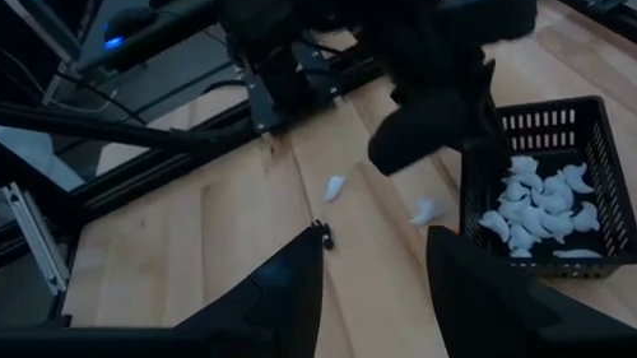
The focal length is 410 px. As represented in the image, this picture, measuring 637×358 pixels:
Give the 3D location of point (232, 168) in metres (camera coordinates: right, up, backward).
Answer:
(-0.113, 0.014, -0.558)

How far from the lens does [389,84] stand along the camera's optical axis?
0.543m

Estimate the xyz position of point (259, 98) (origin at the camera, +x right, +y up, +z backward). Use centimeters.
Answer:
(-8.4, 11.4, -59.6)

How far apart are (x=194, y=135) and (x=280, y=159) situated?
0.130m

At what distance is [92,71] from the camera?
86.7 centimetres

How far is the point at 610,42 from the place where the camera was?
437 mm

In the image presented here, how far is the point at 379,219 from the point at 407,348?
127 millimetres

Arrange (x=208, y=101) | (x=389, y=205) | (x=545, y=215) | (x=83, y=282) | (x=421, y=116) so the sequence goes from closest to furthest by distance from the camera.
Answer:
(x=421, y=116) → (x=545, y=215) → (x=389, y=205) → (x=83, y=282) → (x=208, y=101)

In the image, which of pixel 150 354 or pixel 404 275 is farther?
pixel 404 275

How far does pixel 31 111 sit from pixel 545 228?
0.558 metres

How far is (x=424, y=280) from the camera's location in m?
0.355

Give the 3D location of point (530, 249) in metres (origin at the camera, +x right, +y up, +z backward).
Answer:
(0.169, -0.056, -0.327)

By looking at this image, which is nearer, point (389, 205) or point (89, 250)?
point (389, 205)

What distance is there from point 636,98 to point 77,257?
0.678m

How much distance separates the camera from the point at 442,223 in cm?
38.3

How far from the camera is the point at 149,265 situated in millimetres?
502

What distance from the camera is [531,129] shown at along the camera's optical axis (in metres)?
0.371

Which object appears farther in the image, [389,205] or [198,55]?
[198,55]

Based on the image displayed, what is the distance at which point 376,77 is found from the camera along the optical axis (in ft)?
1.838

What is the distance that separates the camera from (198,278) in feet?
1.507

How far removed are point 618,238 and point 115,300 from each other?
0.496 m

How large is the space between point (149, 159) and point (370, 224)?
366mm

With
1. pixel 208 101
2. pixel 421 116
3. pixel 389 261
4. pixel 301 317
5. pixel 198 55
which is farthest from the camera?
pixel 198 55
